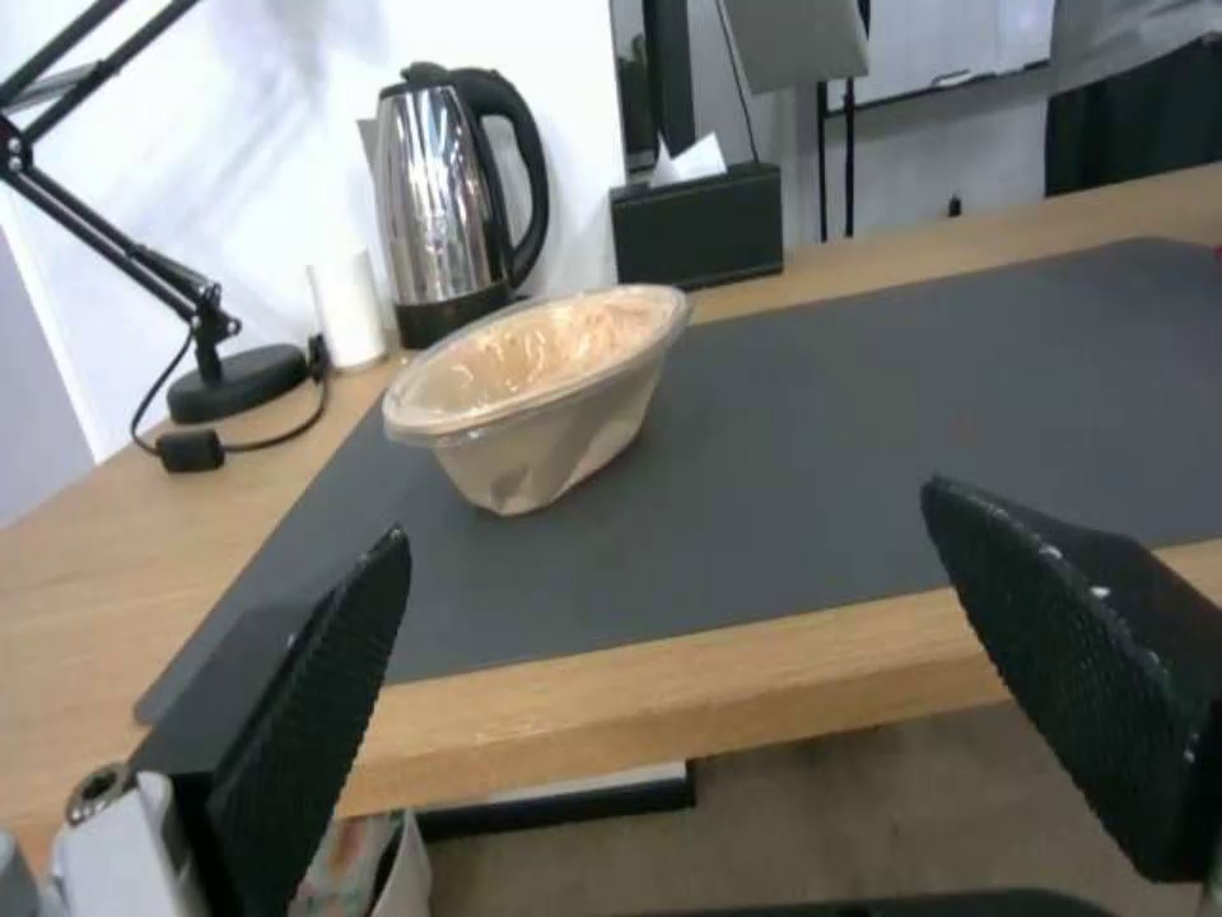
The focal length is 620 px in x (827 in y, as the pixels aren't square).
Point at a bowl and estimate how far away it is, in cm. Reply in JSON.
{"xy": [532, 396], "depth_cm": 30.5}
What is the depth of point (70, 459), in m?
0.898
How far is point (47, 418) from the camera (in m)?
0.870
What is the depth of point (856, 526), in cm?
29.5
